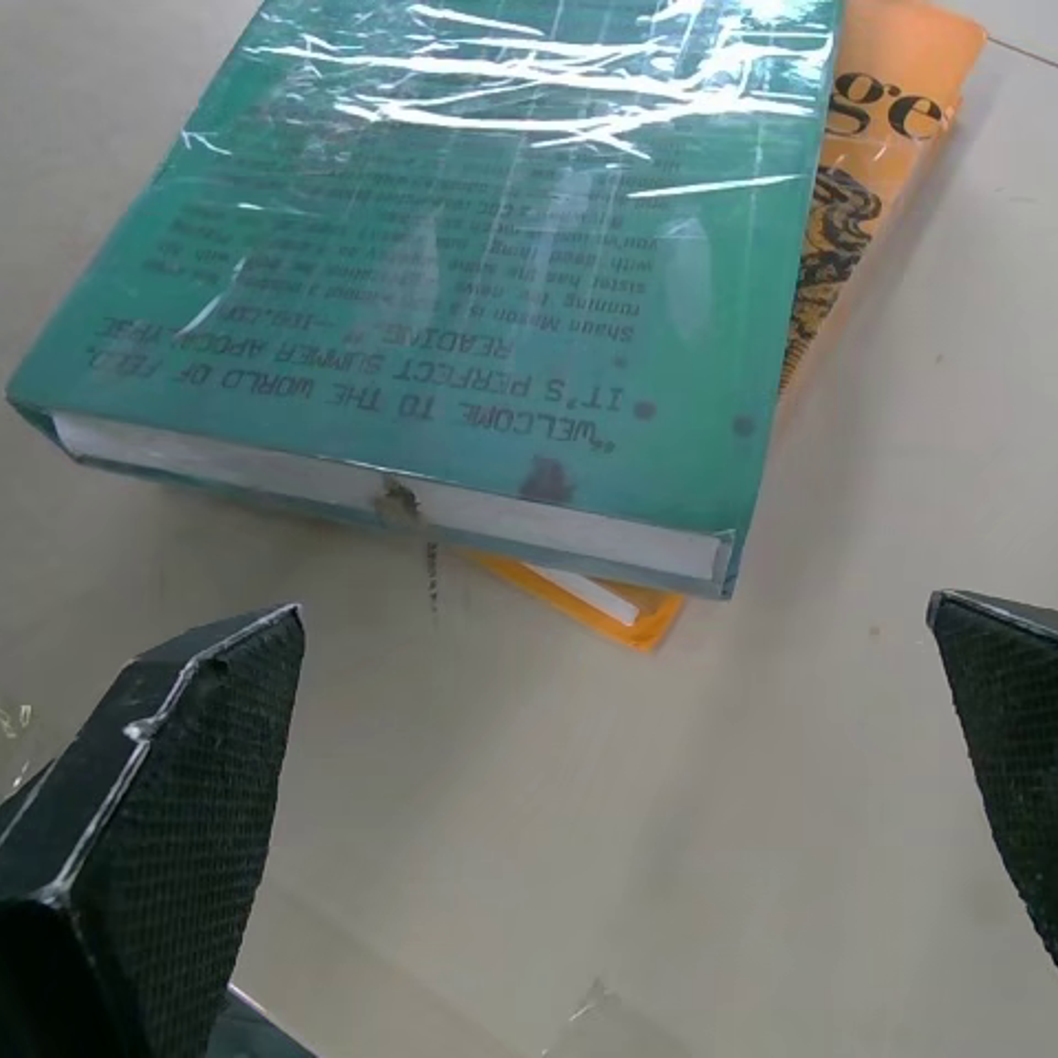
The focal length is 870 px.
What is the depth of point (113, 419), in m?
0.164
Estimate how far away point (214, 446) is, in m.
0.161
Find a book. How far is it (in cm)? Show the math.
Pixel: (446, 281)
Endpoints: (151, 183), (790, 301)
Size in the image = √((790 - 151)² + (301 - 183)²) = 650 px
Physical size ≈ 13.7 cm
Distance from the camera = focal length × physical size / size in the image = 870 × 13.7 / 650 = 18.3 cm
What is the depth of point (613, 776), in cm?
16.9
